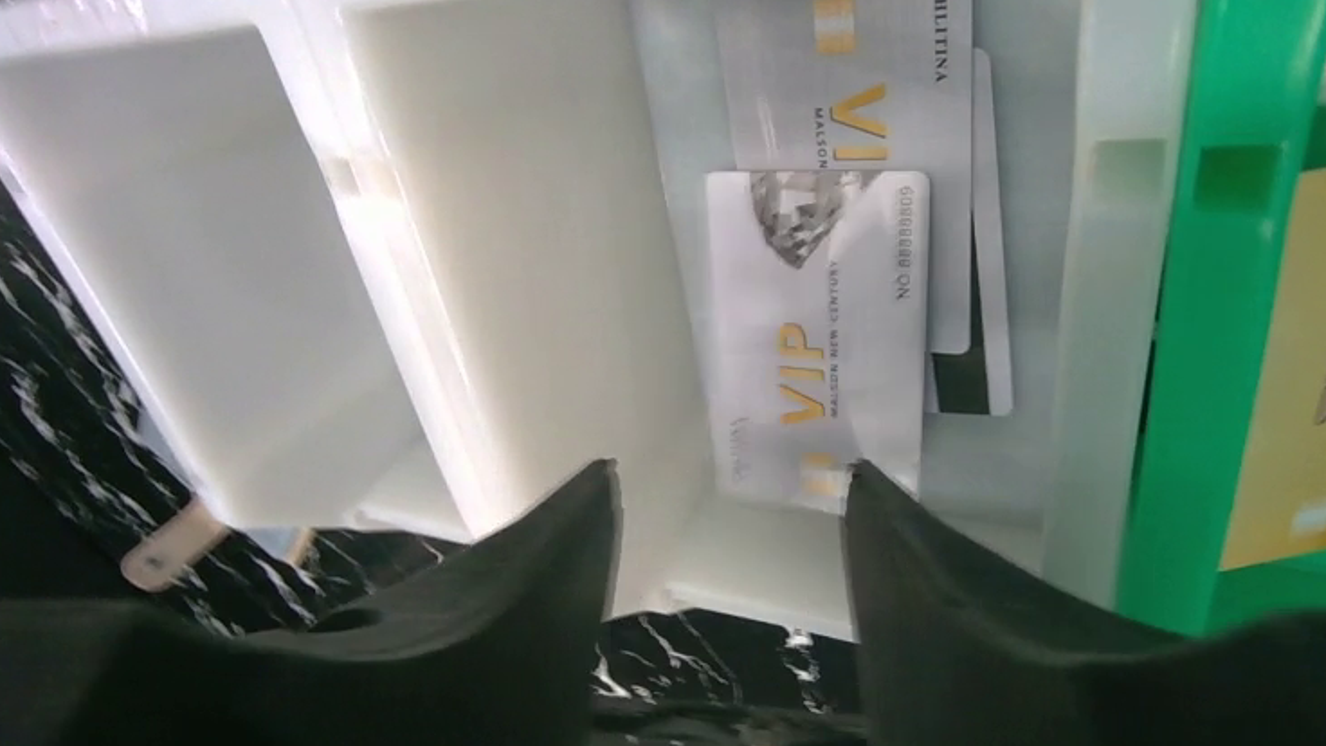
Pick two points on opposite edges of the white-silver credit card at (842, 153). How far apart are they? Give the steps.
Physical span ~ 5.4 cm
Edge pixels: (735, 153), (971, 153)
Apparent span = 971 - 735 = 236 px
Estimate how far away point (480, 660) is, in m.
0.088
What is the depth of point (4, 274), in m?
0.383
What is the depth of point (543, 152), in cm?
15.6
